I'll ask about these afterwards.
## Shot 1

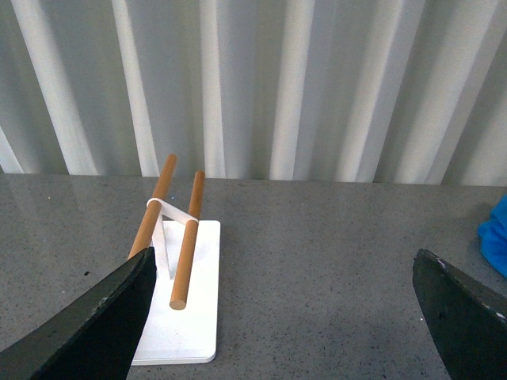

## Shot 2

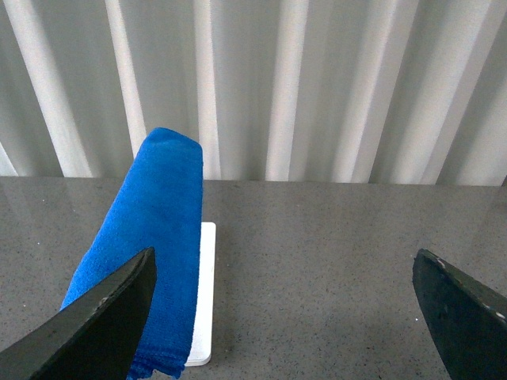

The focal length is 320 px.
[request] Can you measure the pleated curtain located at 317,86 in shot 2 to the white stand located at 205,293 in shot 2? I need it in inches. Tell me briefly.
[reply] 17 inches or so.
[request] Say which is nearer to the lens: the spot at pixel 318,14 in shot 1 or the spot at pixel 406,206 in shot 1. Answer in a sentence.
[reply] The spot at pixel 318,14 in shot 1 is the nearer one.
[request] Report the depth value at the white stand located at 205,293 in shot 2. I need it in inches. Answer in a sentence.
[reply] The white stand located at 205,293 in shot 2 sits about 17 inches away.
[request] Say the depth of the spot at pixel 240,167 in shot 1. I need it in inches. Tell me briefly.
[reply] Somewhere near 28 inches.
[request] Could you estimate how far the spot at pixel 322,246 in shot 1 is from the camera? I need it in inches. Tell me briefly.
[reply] Roughly 21 inches from the viewpoint.
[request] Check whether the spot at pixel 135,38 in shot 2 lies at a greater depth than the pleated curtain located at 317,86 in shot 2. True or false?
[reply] False.
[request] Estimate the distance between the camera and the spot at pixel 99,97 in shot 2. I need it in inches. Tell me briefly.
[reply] Roughly 24 inches from the viewpoint.
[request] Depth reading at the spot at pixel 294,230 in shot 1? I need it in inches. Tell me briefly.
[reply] Depth: 22 inches.
